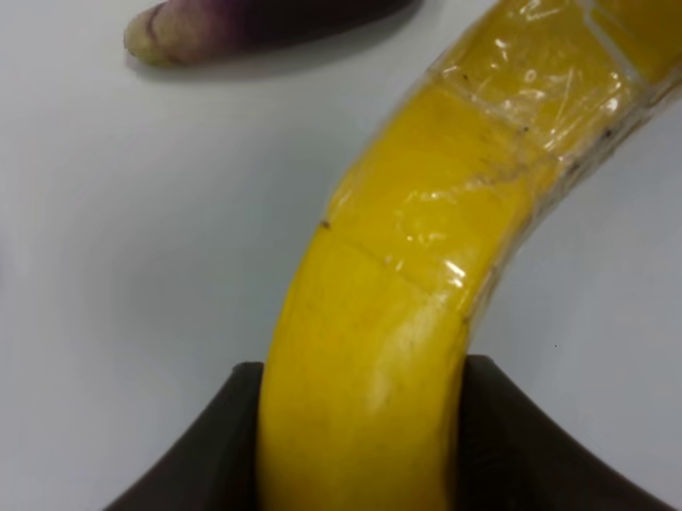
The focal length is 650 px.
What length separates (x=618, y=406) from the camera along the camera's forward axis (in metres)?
0.289

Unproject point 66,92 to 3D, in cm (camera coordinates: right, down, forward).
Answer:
(-14.1, -8.4, 33.3)

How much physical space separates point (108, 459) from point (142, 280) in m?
0.095

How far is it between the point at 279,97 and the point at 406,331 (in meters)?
0.239

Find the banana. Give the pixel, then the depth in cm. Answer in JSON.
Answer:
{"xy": [405, 277], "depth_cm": 9.5}

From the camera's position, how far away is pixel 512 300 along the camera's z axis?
296 millimetres

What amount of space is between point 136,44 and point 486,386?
268 millimetres

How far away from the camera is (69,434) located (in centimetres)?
34.2

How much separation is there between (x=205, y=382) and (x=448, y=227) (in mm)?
254

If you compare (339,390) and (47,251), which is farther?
(47,251)

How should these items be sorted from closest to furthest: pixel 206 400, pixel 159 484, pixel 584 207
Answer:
1. pixel 159 484
2. pixel 584 207
3. pixel 206 400

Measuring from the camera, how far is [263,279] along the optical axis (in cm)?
31.8

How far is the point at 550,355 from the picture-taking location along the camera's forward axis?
0.294 meters

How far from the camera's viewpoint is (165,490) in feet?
0.263

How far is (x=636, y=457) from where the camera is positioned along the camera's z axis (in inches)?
11.36

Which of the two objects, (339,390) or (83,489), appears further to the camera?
(83,489)

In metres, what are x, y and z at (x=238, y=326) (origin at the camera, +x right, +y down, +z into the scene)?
(-0.052, 0.034, 0.321)

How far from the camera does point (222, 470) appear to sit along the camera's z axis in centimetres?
8.4
